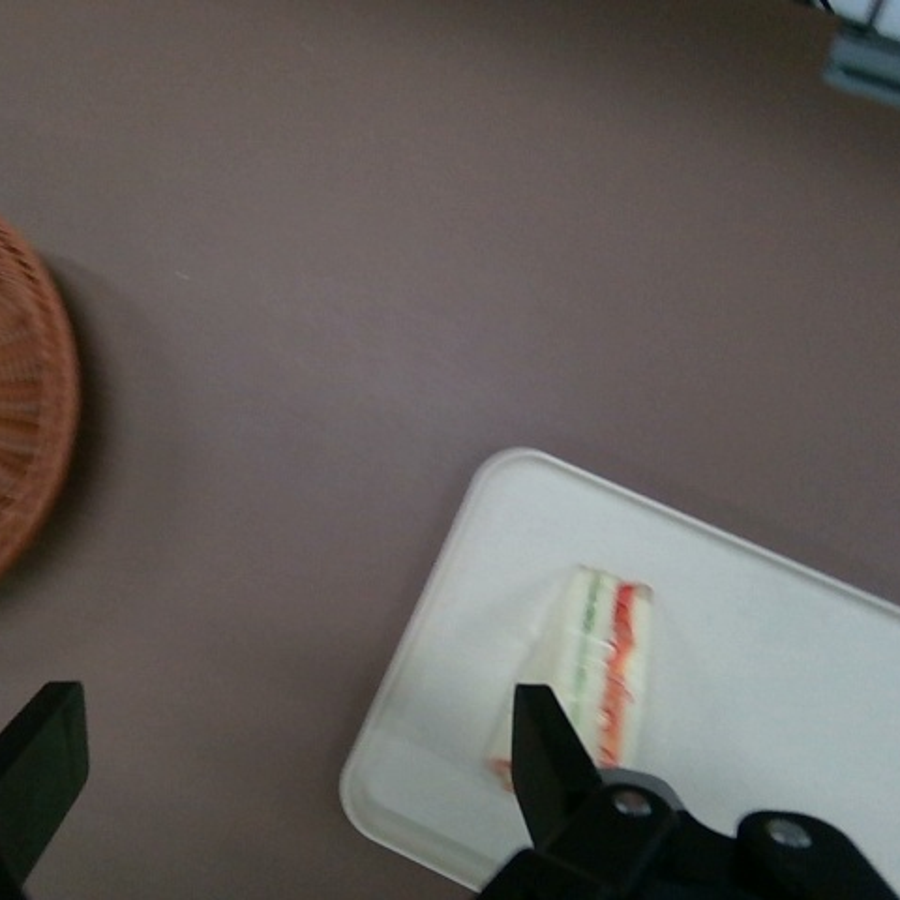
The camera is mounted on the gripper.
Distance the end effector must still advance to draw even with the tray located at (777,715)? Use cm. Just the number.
25.3
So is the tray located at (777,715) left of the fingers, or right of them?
right
